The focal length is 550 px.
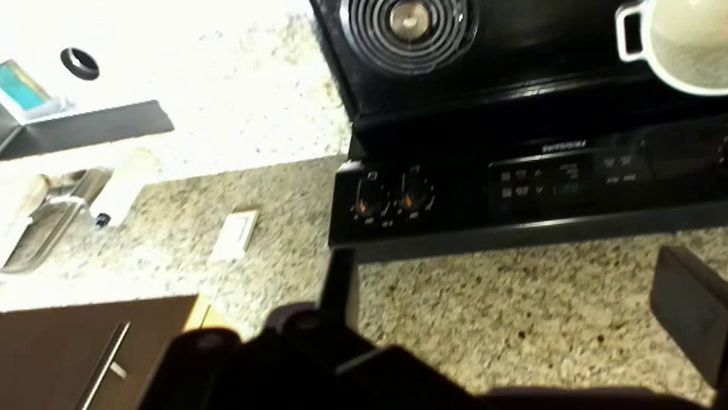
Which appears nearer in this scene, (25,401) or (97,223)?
(25,401)

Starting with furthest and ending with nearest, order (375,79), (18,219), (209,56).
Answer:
(18,219) → (209,56) → (375,79)

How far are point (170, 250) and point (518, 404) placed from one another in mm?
1117

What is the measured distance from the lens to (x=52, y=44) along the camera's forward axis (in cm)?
129.1

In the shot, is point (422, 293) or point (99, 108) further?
point (99, 108)

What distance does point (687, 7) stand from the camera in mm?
709

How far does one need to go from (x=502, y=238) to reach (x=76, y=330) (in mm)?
560

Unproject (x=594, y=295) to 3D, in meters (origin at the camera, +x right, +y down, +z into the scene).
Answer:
(0.329, 0.129, 0.761)

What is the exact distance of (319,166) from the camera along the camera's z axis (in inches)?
46.32

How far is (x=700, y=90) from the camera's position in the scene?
2.409 ft

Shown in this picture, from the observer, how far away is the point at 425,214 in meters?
0.845

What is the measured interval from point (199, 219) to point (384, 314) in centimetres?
51.6

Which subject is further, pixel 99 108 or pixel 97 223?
pixel 99 108

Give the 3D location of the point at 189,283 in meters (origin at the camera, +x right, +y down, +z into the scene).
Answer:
(-0.320, 0.145, 1.045)

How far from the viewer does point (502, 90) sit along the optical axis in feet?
3.124

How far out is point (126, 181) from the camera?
47.89 inches

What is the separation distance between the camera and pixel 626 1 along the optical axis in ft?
2.683

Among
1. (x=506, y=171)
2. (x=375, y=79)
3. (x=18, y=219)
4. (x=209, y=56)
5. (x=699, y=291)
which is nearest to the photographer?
(x=699, y=291)

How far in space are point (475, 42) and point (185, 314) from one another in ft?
2.053

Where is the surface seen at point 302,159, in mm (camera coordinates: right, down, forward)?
(-132, -99, 1215)

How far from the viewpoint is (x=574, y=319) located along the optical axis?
74.4 centimetres

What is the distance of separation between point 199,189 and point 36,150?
1.389 feet

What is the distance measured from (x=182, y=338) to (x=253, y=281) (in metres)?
0.900
